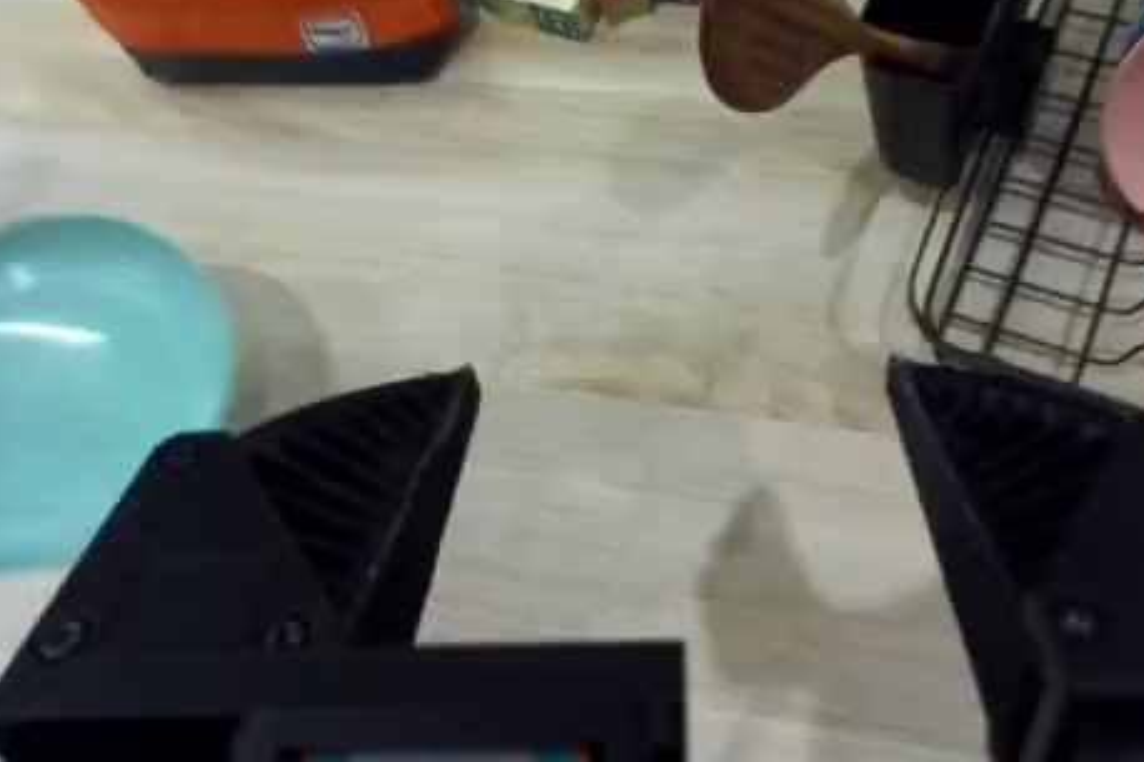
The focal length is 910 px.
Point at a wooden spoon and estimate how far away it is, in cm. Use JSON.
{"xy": [778, 23], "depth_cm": 32.8}
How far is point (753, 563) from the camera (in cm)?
44.2
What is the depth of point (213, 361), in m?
0.432
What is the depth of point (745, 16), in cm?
31.5
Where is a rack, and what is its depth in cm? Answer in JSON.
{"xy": [1062, 296], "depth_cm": 45.9}
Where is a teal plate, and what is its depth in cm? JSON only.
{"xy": [51, 336], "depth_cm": 44.6}
